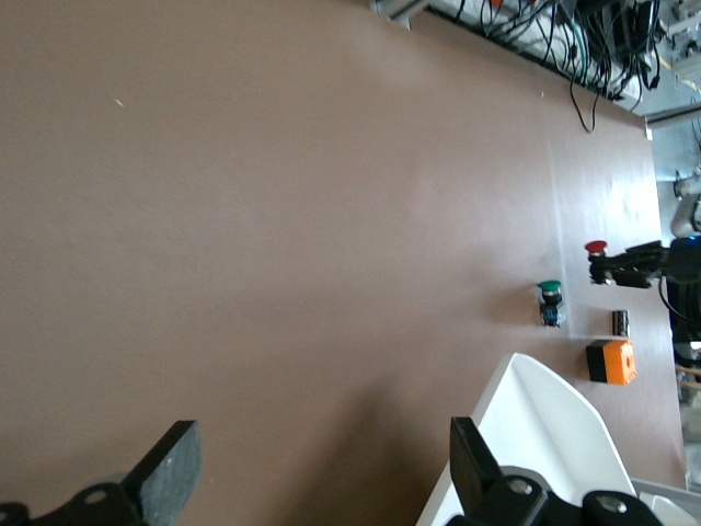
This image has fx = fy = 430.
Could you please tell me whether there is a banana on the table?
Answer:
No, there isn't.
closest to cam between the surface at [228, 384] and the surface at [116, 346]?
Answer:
the surface at [116, 346]
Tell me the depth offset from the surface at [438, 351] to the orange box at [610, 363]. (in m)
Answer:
0.282 m
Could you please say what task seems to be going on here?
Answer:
Robotic handling of small parts
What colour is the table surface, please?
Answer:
The table surface is brown.
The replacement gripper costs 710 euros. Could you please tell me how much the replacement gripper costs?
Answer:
710 euros
